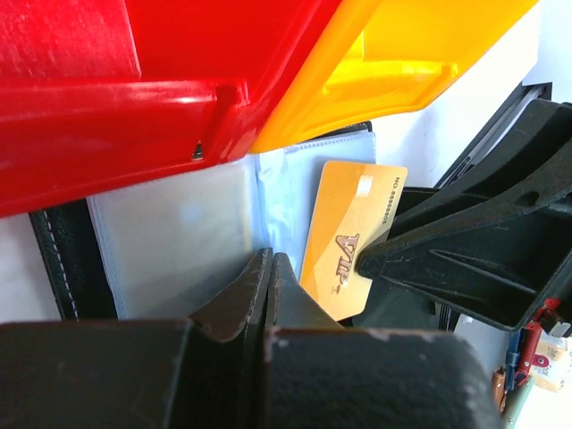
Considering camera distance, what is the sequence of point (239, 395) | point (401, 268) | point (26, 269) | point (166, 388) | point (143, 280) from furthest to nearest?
point (401, 268), point (143, 280), point (26, 269), point (239, 395), point (166, 388)

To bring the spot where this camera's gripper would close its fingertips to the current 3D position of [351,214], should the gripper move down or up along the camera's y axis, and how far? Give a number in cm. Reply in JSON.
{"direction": "up", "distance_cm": 1.9}

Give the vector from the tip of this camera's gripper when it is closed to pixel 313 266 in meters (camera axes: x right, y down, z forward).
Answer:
(0.019, 0.006, 0.021)

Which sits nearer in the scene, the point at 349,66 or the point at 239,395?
the point at 239,395

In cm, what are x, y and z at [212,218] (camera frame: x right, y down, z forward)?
(-2.6, 0.0, 12.9)

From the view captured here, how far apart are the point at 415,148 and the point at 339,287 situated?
123mm

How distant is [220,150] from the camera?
0.09m

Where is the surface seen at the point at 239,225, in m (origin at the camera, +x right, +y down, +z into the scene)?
(-0.017, 0.003, 0.139)

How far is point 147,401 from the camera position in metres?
0.03

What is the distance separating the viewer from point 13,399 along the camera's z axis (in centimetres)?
2.9

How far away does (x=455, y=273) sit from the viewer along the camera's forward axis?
0.17 meters

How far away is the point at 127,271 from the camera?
0.11m

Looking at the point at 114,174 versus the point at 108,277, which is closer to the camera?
the point at 114,174

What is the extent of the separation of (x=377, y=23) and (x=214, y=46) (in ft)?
0.40

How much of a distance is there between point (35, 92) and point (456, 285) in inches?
7.23

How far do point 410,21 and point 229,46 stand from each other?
120 mm

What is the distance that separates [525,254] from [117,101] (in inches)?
6.95

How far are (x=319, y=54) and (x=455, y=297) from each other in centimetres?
15.0

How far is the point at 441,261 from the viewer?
17.3cm

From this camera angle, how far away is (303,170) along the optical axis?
15.6 centimetres

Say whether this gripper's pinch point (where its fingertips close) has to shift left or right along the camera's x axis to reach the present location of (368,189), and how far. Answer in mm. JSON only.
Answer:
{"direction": "right", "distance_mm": 45}

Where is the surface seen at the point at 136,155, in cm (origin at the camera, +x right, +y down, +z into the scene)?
(-3.1, -1.3, 7.3)

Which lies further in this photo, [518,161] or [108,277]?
[518,161]

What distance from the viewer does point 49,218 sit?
95 mm

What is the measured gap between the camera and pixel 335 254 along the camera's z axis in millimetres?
173

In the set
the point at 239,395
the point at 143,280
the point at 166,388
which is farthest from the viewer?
the point at 143,280

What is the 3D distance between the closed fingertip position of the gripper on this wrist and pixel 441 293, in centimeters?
9.3
